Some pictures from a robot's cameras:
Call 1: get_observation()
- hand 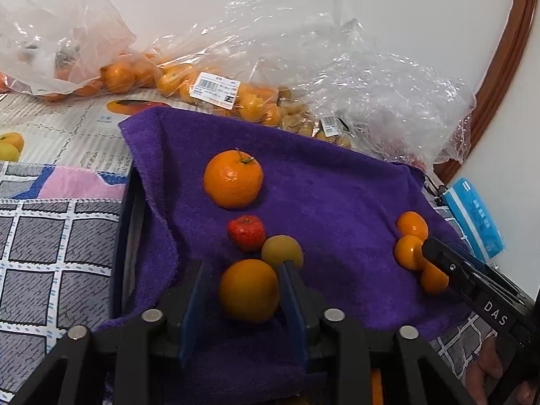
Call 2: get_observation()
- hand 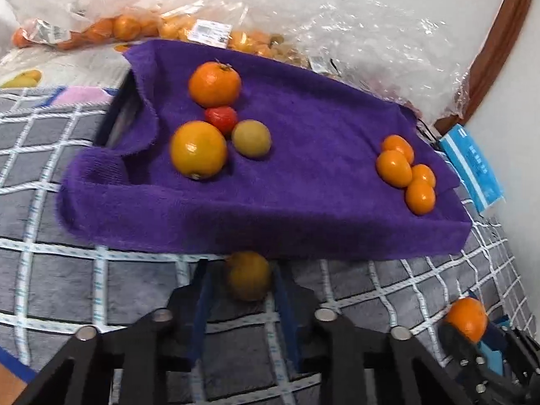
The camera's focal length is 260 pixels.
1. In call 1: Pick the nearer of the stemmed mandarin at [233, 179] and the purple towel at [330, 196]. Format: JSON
{"answer": "stemmed mandarin"}
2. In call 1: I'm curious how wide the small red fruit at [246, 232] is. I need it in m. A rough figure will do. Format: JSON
{"answer_m": 0.02}
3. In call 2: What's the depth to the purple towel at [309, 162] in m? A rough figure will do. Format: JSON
{"answer_m": 0.20}
